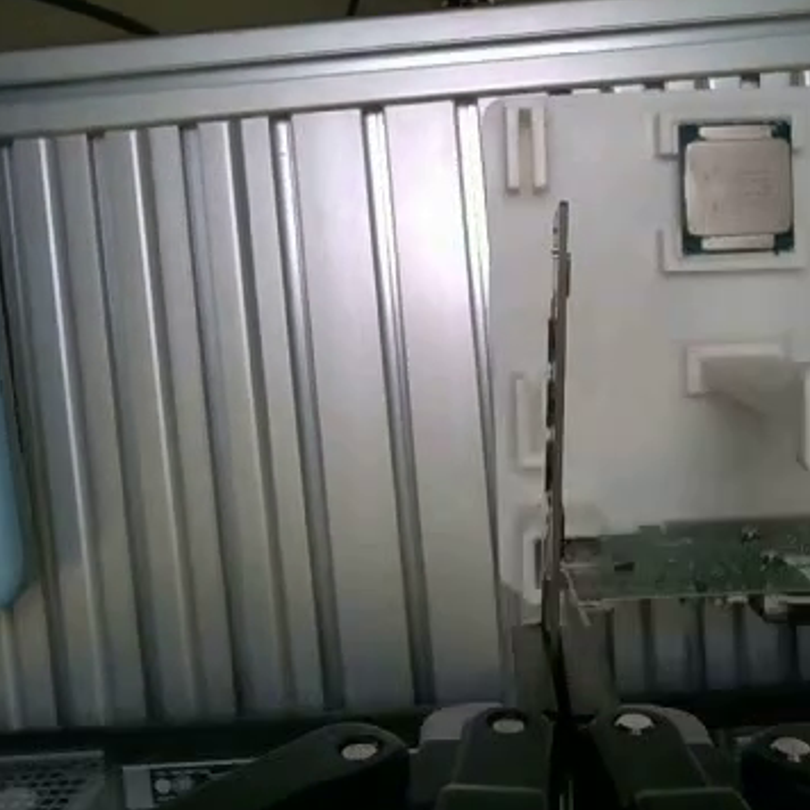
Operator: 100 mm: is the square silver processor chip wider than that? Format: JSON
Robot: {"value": false}
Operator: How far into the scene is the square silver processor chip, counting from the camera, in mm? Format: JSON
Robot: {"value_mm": 350}
